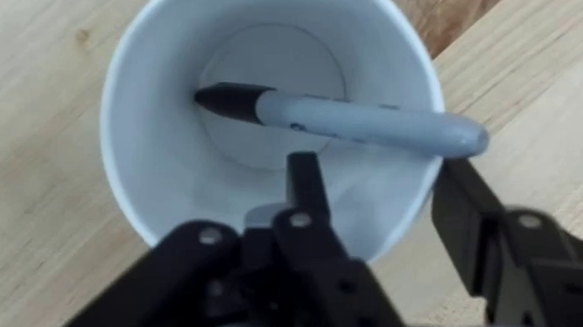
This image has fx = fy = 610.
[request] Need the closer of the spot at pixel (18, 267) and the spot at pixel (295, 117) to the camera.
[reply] the spot at pixel (295, 117)
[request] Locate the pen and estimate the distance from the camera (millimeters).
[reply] (374, 127), 156 mm
